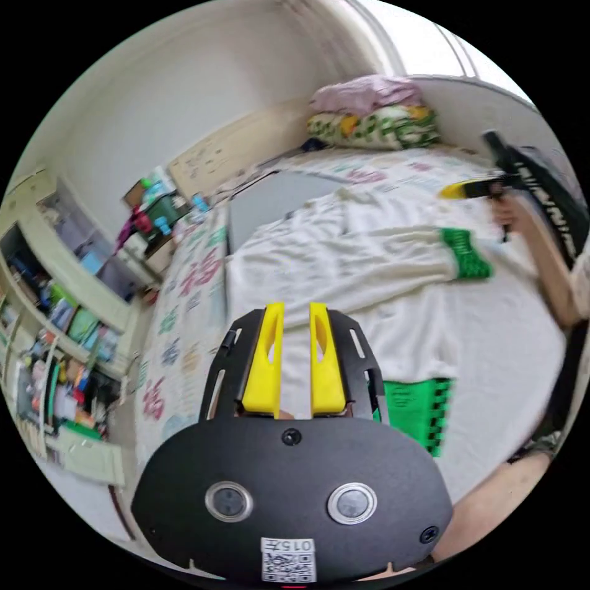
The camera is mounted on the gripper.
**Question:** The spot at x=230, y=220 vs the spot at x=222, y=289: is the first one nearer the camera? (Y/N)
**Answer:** N.

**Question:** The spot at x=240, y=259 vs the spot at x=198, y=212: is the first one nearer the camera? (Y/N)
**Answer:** Y.

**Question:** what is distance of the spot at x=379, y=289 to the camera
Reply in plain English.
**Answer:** The photo places the spot at x=379, y=289 at a depth of 31.7 cm.

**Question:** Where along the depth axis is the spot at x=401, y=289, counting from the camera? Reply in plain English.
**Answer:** The distance from the camera to the spot at x=401, y=289 is 29.8 cm.

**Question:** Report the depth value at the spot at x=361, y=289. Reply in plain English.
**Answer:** In this image, the depth of the spot at x=361, y=289 is roughly 33.7 cm.

